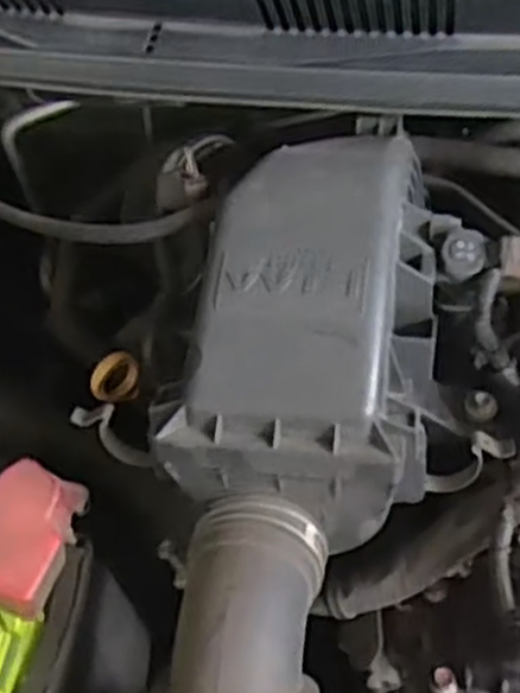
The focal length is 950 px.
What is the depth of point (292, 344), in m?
0.468
